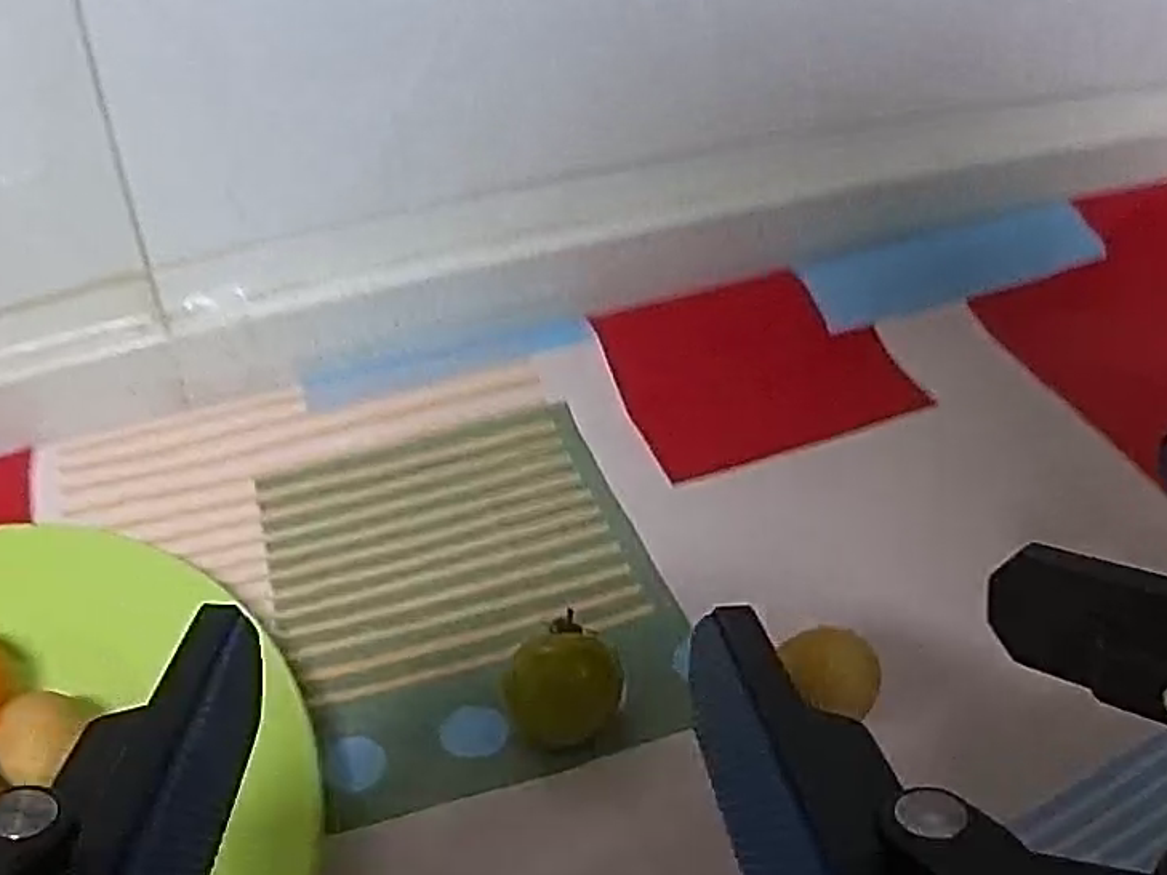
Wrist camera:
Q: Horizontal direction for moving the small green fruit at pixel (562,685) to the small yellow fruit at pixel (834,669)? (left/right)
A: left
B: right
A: B
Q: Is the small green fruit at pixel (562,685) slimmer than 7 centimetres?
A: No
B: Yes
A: B
